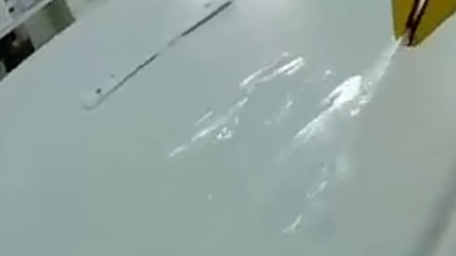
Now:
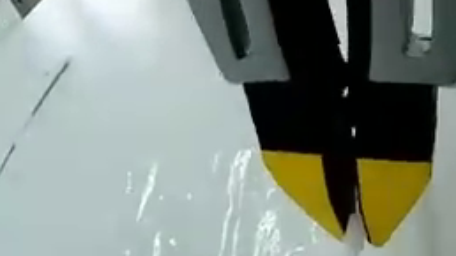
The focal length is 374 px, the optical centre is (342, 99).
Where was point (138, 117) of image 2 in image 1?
[296, 69]
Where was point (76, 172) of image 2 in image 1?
[219, 96]
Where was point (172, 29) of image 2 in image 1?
[341, 6]
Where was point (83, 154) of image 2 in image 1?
[231, 84]
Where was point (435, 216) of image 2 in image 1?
out of view
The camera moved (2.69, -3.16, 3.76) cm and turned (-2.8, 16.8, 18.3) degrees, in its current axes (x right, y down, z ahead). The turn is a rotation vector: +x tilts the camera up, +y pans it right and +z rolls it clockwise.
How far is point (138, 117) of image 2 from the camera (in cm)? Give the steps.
Match in image 1: (296, 69)
Lens distortion: too large to triangulate
Depth by eye ≈ 31.2 cm
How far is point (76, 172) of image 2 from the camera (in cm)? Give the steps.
Match in image 1: (219, 96)
Lens distortion: too large to triangulate
Depth by eye ≈ 28.2 cm
